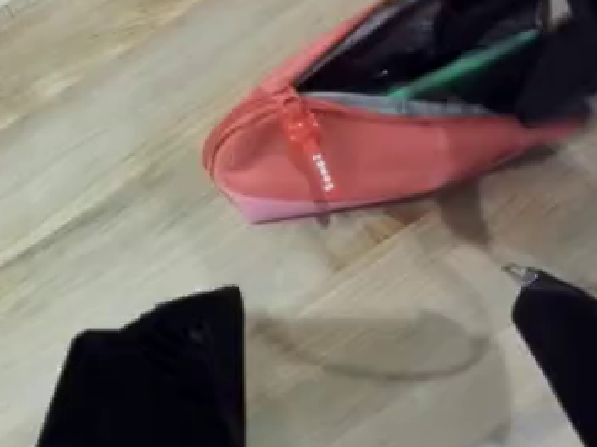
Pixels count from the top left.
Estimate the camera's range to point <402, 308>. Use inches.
16.3
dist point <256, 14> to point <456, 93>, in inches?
6.6
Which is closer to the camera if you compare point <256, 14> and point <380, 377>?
point <380, 377>
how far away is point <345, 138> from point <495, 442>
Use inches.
8.4
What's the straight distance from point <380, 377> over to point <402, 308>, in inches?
1.9
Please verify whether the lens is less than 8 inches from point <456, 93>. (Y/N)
N
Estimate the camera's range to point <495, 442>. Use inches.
15.5
